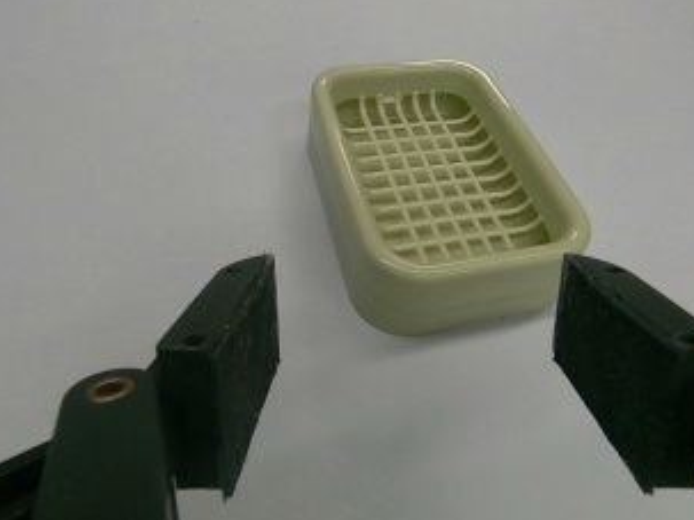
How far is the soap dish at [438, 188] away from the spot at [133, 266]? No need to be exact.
0.12 m
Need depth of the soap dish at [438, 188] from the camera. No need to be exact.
0.20 m
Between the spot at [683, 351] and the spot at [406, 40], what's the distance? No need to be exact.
0.28 m
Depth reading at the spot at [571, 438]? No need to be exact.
0.16 m
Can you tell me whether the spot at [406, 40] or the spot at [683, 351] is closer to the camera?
the spot at [683, 351]
